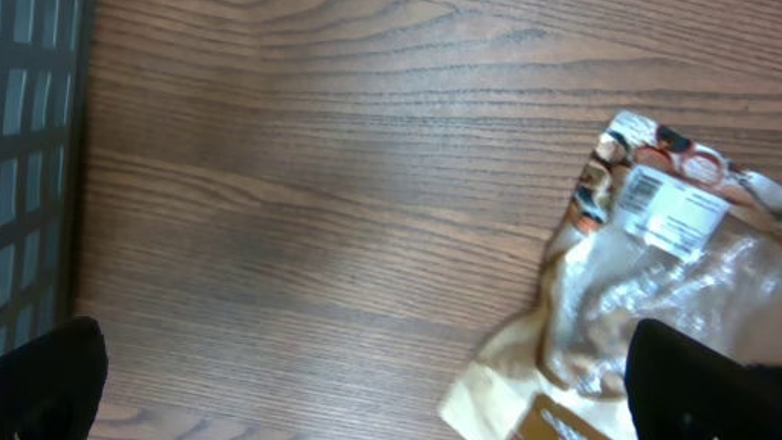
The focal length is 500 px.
**What gripper opening do I need for the white barcode label, in centimetres?**
4.3 cm.

**Depth of the white barcode label from the viewer, in centimetres?**
31.3 cm.

